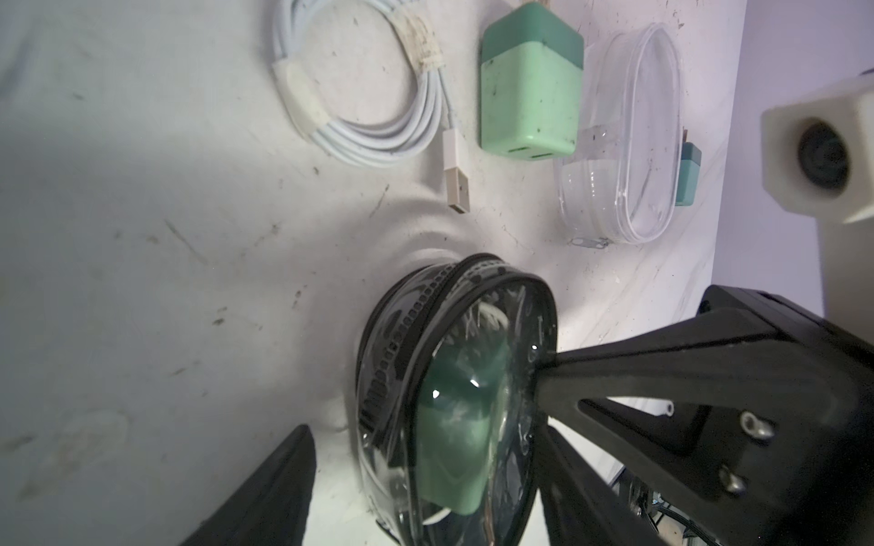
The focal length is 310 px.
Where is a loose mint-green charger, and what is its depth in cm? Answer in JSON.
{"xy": [529, 90], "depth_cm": 11.3}
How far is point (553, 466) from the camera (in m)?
0.084
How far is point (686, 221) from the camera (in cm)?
37.0
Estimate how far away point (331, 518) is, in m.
0.108
